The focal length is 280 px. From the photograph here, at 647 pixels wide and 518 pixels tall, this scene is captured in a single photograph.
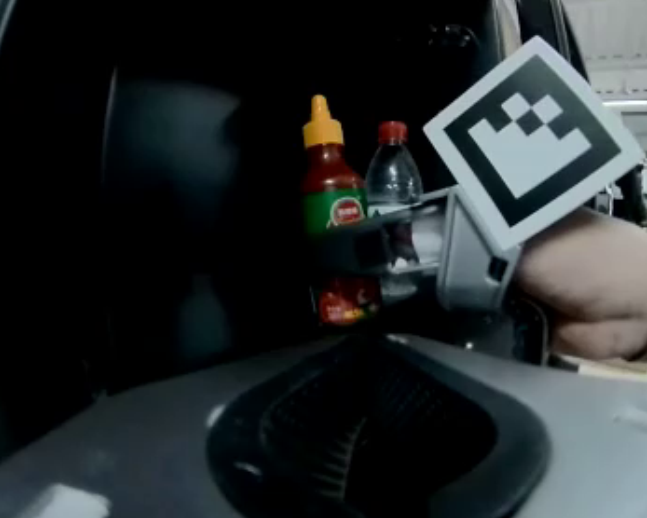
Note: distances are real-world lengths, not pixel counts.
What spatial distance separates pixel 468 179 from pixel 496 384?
2.90 inches

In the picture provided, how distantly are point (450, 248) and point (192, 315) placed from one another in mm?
365

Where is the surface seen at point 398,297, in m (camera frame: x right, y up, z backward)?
(0.073, -0.039, -0.277)

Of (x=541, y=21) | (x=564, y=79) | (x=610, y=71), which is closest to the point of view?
(x=564, y=79)

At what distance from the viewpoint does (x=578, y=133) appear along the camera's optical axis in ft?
0.227

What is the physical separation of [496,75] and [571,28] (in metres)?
0.381

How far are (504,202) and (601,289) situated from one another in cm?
5.8

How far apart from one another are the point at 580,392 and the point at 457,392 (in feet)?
0.106

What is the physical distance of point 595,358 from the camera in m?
0.101

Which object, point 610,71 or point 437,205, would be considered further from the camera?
point 610,71

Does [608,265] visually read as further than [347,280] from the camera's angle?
No

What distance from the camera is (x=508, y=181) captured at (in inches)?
3.49

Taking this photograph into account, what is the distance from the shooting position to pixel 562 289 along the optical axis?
0.312 ft

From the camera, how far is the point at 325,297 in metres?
0.215

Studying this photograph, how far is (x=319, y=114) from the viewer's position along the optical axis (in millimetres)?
209

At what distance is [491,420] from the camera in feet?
0.185

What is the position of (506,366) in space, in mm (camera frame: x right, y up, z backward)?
(52, -34, -73)

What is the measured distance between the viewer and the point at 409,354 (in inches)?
3.57

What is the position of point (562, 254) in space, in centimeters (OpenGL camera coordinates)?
(9.5, -0.2, -9.1)

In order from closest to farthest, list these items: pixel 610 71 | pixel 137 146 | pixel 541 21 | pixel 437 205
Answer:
pixel 437 205 < pixel 541 21 < pixel 137 146 < pixel 610 71

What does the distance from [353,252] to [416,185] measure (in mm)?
145

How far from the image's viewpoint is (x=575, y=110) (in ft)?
0.224

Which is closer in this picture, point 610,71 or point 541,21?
point 541,21
